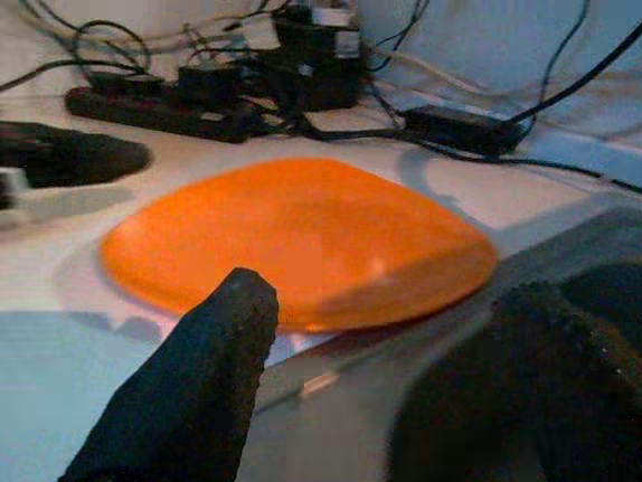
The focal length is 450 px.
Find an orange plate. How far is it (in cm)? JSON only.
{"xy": [398, 274], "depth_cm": 25.4}
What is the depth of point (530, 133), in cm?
49.2
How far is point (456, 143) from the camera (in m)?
0.506
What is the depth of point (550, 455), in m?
0.078
